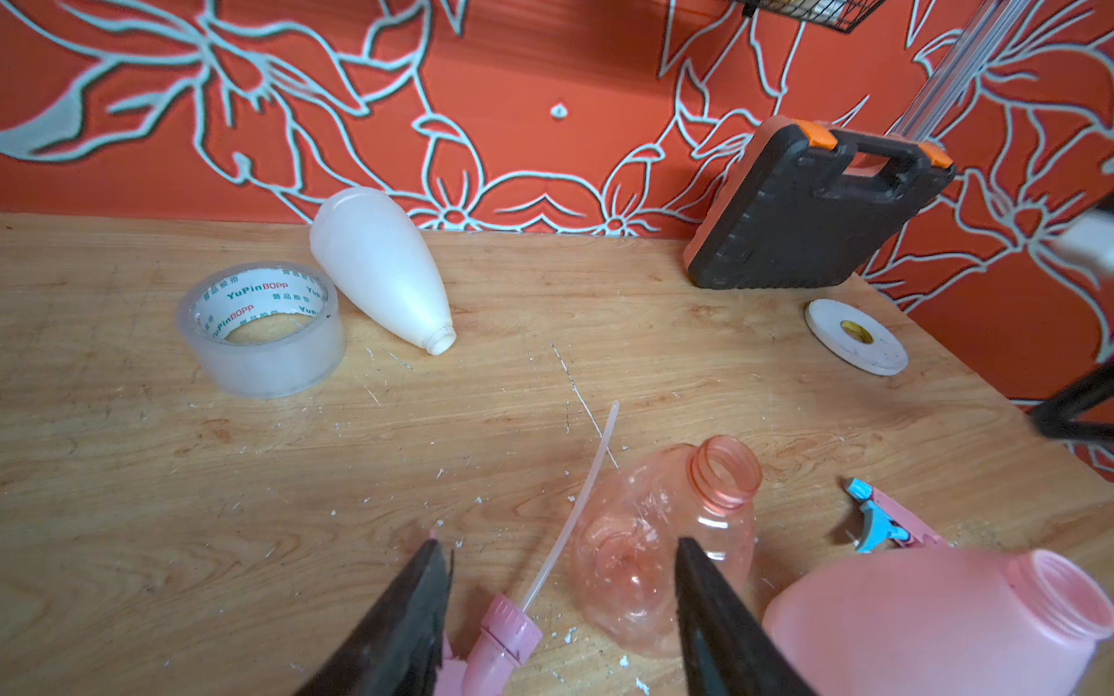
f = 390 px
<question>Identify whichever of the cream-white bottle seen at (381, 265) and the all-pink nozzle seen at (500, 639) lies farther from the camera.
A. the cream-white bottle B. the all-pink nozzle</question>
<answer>A.</answer>
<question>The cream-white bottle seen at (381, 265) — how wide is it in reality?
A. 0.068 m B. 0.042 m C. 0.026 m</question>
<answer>A.</answer>
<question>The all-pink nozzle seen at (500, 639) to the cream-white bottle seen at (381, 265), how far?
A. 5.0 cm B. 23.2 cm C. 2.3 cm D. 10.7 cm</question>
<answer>B.</answer>
